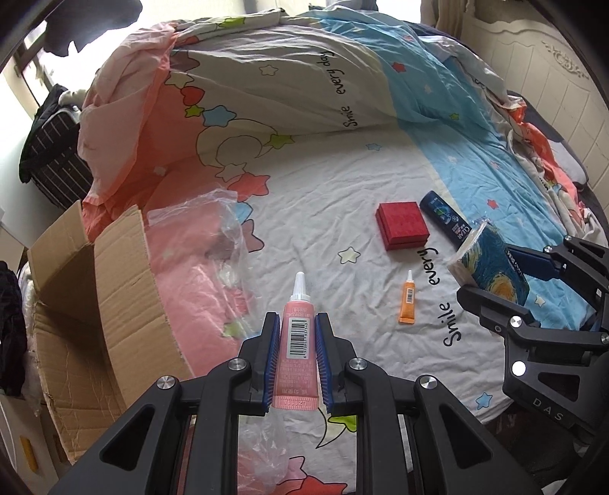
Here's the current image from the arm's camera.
**Question:** Between the surface at (228, 124) and the surface at (451, 333), how far is it in centimetres? Answer in JSON.
**Answer:** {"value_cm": 55.8}

**Question:** Which sits further from the lens, the orange tube at (407, 299) or the heaped duvet at (286, 76)? Answer in JSON.
**Answer:** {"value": "heaped duvet"}

**Question:** Answer this for the image: the red box at (402, 225) closer to the camera than the pink tube at (298, 335)? Answer in JSON.
**Answer:** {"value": false}

